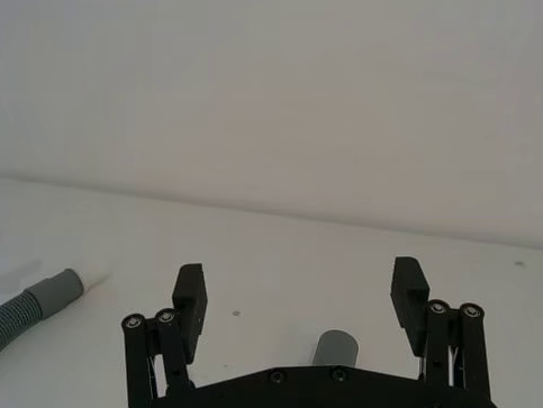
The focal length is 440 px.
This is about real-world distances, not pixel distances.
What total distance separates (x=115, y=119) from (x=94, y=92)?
0.03m

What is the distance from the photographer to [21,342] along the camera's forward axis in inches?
11.21

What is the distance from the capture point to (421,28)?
306 millimetres

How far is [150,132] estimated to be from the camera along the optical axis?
401mm

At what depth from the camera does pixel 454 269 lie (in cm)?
35.6

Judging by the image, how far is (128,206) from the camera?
0.42 m

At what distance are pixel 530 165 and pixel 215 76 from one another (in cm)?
26.1

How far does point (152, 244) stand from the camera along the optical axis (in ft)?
1.22

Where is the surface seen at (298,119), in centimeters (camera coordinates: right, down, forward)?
(2.2, -6.9, 36.4)

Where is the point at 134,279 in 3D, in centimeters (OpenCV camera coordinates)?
(-10.4, 5.7, 33.6)

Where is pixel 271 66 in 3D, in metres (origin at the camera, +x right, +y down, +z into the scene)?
(0.000, -0.106, 0.344)

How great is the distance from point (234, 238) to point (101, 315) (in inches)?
4.91

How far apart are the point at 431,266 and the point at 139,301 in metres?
0.23

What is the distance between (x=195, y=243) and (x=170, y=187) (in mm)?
82

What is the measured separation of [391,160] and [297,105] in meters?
0.09

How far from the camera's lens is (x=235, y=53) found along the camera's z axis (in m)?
0.34

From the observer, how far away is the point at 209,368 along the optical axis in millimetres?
272

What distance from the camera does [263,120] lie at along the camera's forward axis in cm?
37.1
